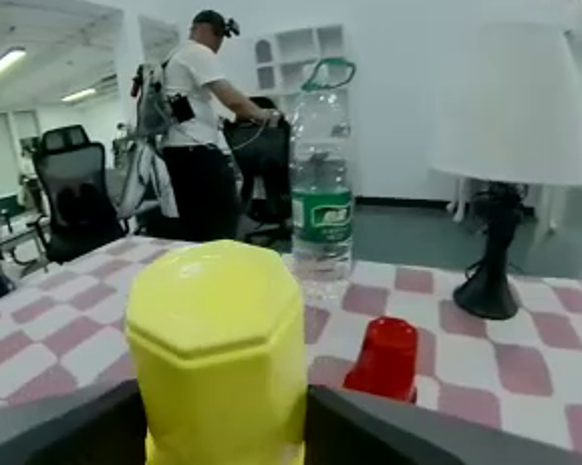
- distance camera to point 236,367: 0.07 m.
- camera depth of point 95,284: 0.48 m.
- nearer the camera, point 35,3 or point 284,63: Point 35,3.
